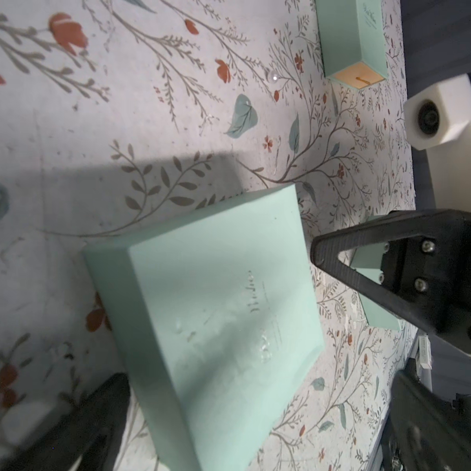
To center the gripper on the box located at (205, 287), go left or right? Left
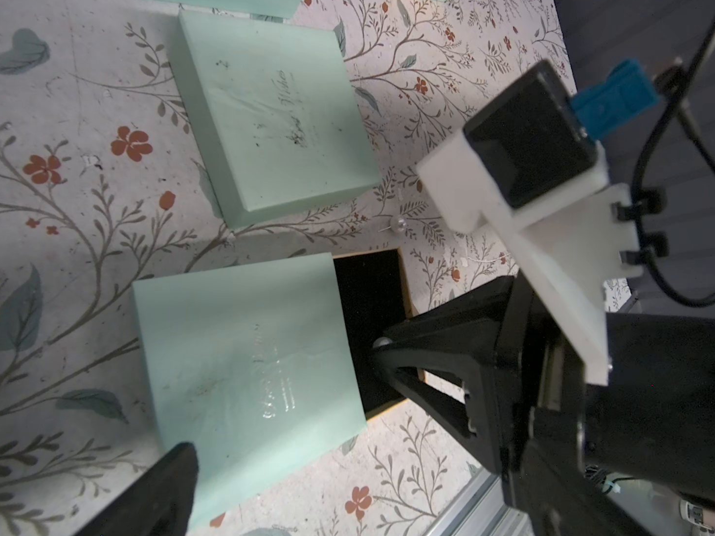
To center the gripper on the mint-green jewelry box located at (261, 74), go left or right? Left
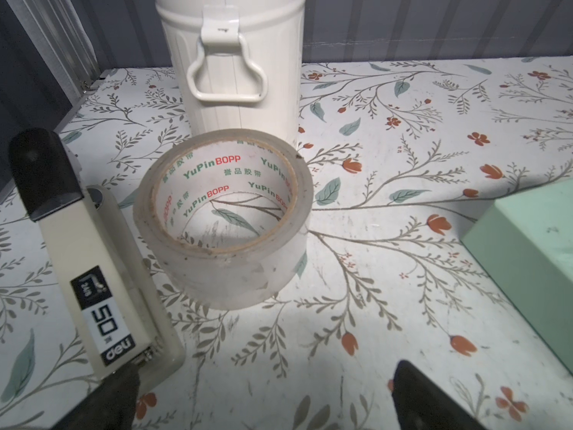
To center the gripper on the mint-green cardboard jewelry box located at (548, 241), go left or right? Right
